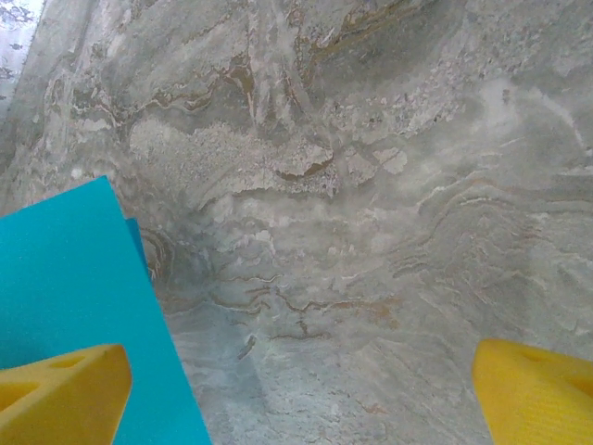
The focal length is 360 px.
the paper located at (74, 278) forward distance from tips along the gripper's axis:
8.8 cm
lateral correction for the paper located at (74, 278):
left
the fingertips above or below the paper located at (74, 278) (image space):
below
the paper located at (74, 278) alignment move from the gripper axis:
left 11.7 cm, down 3.4 cm
